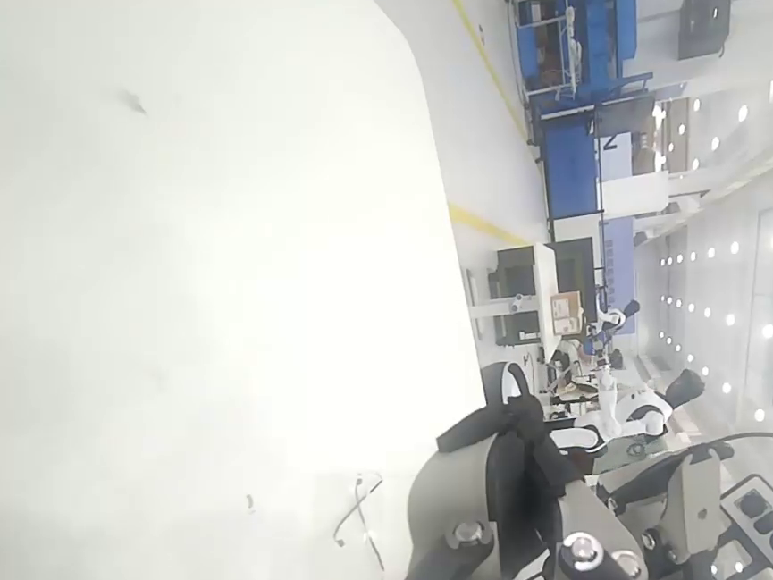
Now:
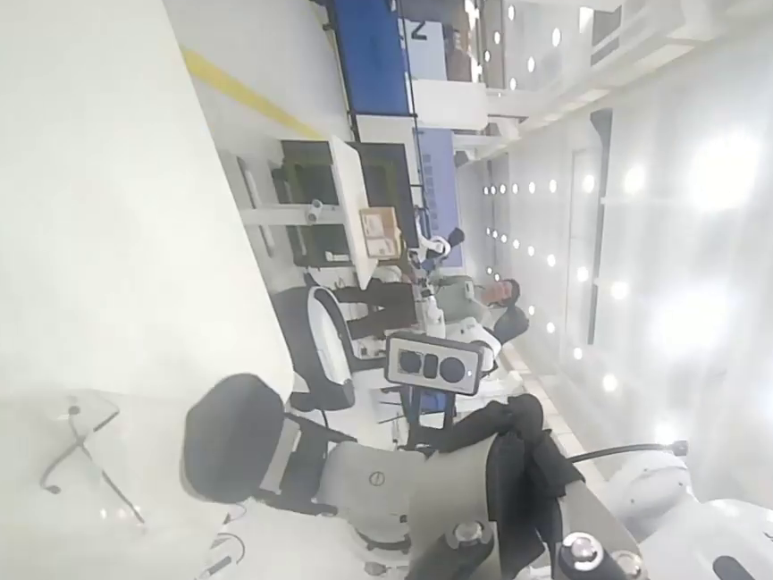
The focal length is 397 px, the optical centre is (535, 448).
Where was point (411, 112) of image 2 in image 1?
[599, 209]
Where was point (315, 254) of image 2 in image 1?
[511, 335]
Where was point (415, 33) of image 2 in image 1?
[607, 145]
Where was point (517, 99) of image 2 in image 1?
[700, 176]
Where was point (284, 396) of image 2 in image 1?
hidden
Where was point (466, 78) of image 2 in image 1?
[650, 169]
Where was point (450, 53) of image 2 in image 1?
[637, 153]
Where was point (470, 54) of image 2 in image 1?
[655, 149]
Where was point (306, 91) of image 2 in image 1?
[517, 210]
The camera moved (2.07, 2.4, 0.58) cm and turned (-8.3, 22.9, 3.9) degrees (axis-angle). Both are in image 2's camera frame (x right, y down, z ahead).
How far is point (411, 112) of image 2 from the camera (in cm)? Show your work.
Match in image 1: (599, 209)
Lens distortion: small
Corrected for the turn = (599, 209) rotated by (8.3, -22.9, -3.9) degrees = (415, 116)
Disparity in x = 415 - 411 = 4 px, too small to triangulate
Estimated depth ≈ 416.6 cm
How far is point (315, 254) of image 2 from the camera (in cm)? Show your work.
Match in image 1: (511, 335)
Lens distortion: small
Corrected for the turn = (511, 335) rotated by (8.3, -22.9, -3.9) degrees = (319, 259)
Disparity in y = 259 - 254 = 5 px, too small to triangulate
Estimated depth ≈ 227.6 cm
